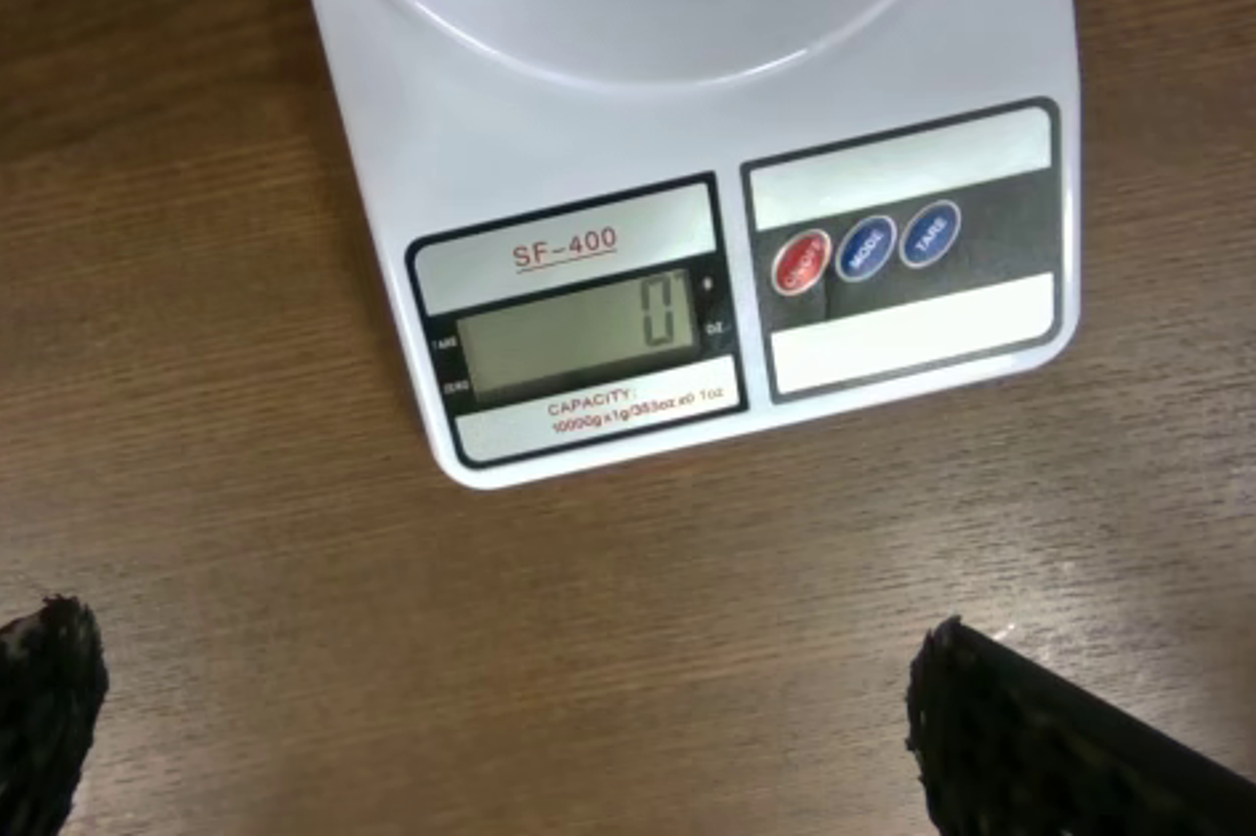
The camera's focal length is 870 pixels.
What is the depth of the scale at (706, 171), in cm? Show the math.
True size ≈ 15.6 cm
Edges: (357, 183), (1081, 183)
Size in pixels = 1081 - 357 = 724 px
Depth = focal length × true size / size in pixels = 870 × 15.6 / 724 = 18.7 cm
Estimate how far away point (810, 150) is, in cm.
18.2
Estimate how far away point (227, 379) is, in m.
0.214
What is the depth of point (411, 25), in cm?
17.1
